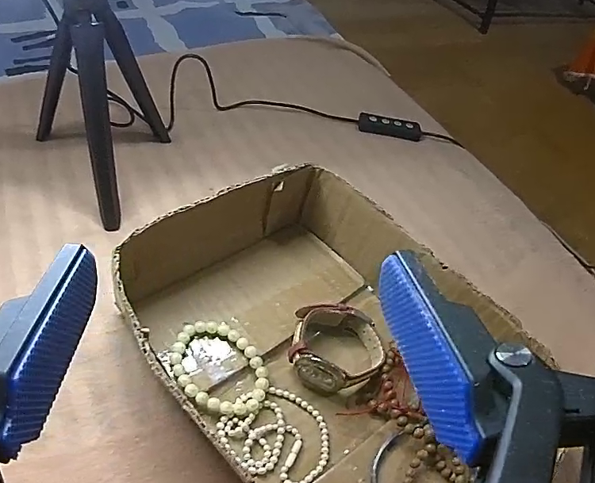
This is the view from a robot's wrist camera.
the depth at pixel [82, 464]?
(a) 13.5 in
(b) 6.7 in
(c) 4.7 in
(d) 9.5 in
Answer:
(d)
the depth at pixel [87, 450]?
(a) 9.8 in
(b) 20.0 in
(c) 4.8 in
Answer:
(a)
the depth at pixel [505, 166]?
(a) 43.9 in
(b) 61.5 in
(c) 86.1 in
Answer:
(a)
the depth at pixel [316, 14]?
(a) 43.5 in
(b) 67.0 in
(c) 18.4 in
(d) 28.3 in
Answer:
(d)
the depth at pixel [208, 363]?
(a) 11.7 in
(b) 19.4 in
(c) 7.0 in
Answer:
(a)
the depth at pixel [193, 229]?
(a) 12.3 in
(b) 5.6 in
(c) 8.3 in
(d) 18.2 in
Answer:
(a)
Depth to pixel [27, 289], please.
(a) 12.1 in
(b) 3.1 in
(c) 1.6 in
(d) 6.1 in
Answer:
(a)
How far do you reckon pixel [193, 229] is from pixel [316, 14]?
(a) 8.2 in
(b) 21.5 in
(c) 13.3 in
Answer:
(b)
